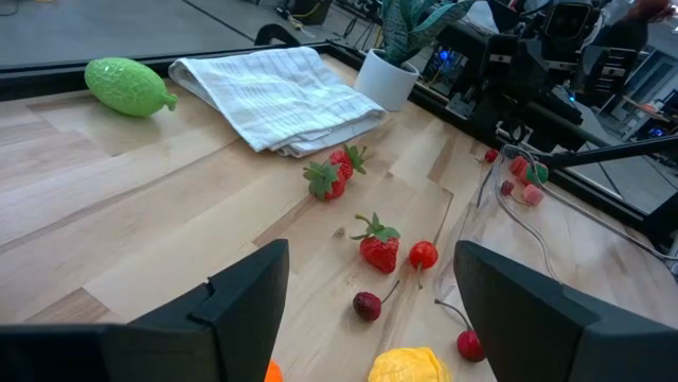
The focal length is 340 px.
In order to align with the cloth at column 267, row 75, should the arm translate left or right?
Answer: left
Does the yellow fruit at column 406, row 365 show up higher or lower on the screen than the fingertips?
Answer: lower
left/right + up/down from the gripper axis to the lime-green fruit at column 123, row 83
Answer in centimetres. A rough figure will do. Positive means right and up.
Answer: [-20, 5]
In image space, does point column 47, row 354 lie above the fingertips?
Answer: no
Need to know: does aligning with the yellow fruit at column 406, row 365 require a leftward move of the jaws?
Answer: no
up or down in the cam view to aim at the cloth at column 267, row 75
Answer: up
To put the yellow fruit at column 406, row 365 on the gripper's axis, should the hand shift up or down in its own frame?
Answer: down
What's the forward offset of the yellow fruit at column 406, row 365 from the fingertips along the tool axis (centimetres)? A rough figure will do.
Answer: 5
